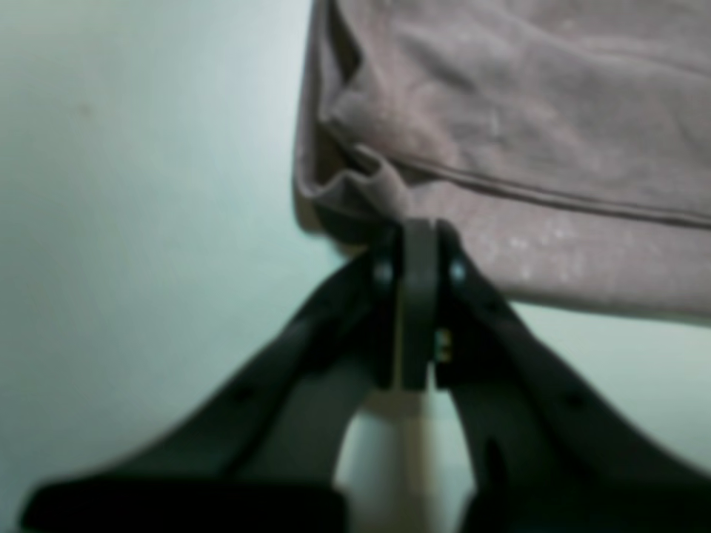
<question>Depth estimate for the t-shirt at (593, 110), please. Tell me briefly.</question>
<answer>Estimated at 12.9 cm.</answer>
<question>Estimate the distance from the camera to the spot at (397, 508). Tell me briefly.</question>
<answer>Approximately 12.4 cm.</answer>
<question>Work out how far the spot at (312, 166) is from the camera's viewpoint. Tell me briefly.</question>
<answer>It's roughly 11.9 cm from the lens.</answer>
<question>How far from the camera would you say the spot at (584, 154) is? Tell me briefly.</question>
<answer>I'd say 13.0 cm.</answer>
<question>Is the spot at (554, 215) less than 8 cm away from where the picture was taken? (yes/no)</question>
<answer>no</answer>
